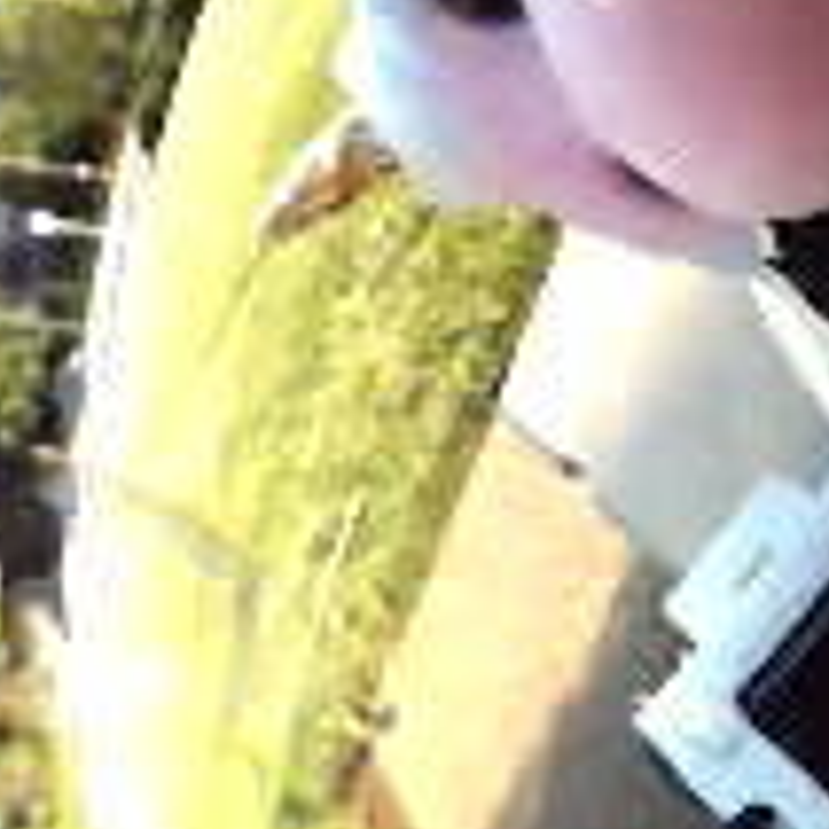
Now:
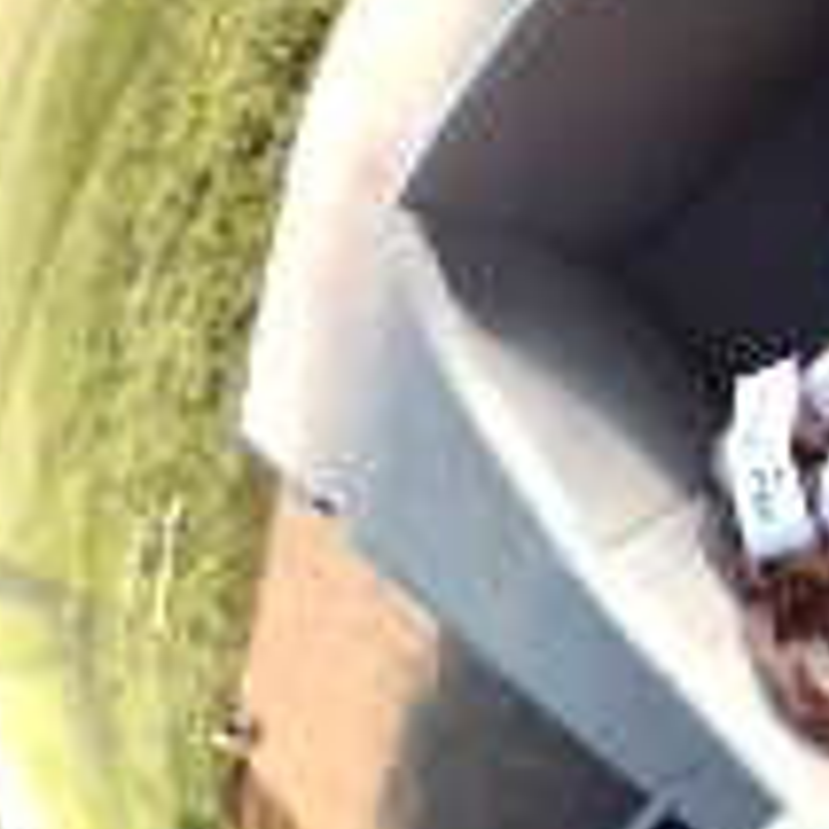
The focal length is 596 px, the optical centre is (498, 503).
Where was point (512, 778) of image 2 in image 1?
[642, 783]
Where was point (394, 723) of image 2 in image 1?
[534, 725]
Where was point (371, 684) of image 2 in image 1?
[519, 685]
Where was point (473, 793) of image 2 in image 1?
[594, 802]
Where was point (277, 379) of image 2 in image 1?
[542, 361]
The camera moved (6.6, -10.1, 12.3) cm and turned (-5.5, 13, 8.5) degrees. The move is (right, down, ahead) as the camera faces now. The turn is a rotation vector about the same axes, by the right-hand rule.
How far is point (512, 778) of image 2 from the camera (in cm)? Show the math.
Match in image 1: (642, 783)
Lens distortion: too large to triangulate
Estimated depth ≈ 116.6 cm
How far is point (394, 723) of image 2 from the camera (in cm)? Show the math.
Match in image 1: (534, 725)
Lens distortion: too large to triangulate
Estimated depth ≈ 135.5 cm
